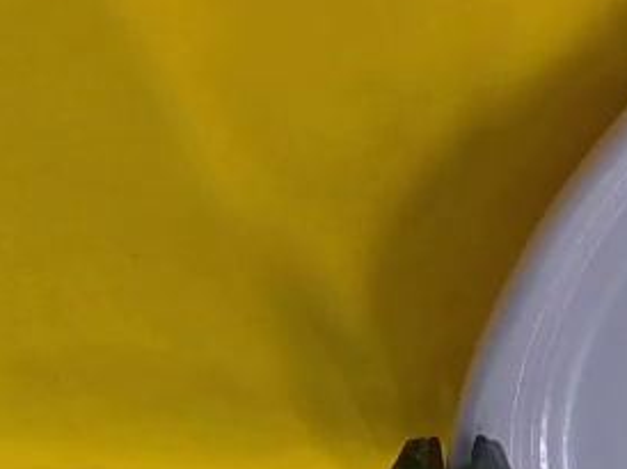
How much distance separates the camera from the surface at column 58, row 129? Tell me briefly.
Answer:
Somewhere near 112 mm.
The surface at column 557, row 17 is how far from the camera? Answer in a sentence.
Answer:
I'd estimate 114 mm.
Estimate depth: the surface at column 497, row 67. Tell me briefly.
Answer:
116 mm.
How far are the surface at column 529, row 49 and the surface at column 287, row 129 from each other? Tell me briefly.
Answer:
33 mm or so.
